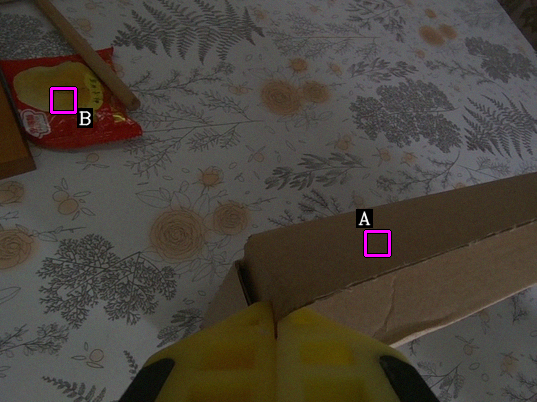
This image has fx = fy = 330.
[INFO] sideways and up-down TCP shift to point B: left 15.2 cm, up 3.5 cm
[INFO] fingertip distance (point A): 4.4 cm
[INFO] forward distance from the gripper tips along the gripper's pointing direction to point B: 17.1 cm
